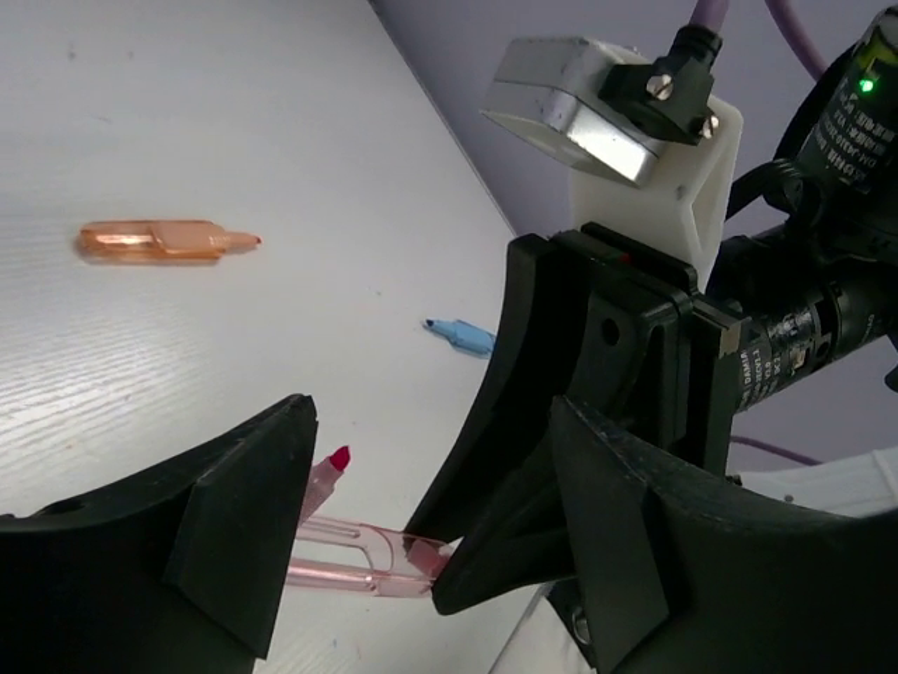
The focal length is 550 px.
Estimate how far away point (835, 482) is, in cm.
38.6
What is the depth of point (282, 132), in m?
0.479
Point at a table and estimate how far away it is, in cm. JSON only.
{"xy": [212, 84], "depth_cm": 44.3}
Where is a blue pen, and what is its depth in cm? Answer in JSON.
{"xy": [459, 336], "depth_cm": 50.9}
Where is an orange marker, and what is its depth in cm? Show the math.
Pixel: (166, 243)
Edge pixels: (75, 242), (261, 242)
Size in the image = 261 − 75 = 186 px
Actual size ≈ 11.6 cm
Distance from the camera = focal length × actual size ÷ size in the image = 550 × 11.6 ÷ 186 = 34.3 cm
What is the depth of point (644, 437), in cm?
16.0
